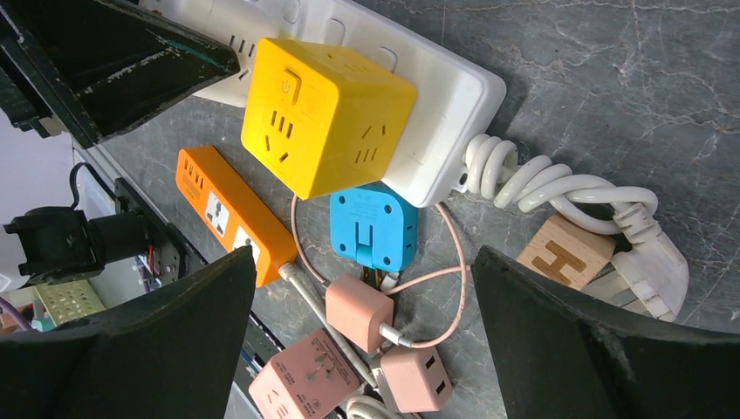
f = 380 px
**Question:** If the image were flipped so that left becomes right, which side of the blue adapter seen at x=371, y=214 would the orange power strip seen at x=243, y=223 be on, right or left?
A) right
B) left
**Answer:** A

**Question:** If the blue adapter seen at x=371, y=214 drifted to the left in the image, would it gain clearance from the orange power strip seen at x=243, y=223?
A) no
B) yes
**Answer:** A

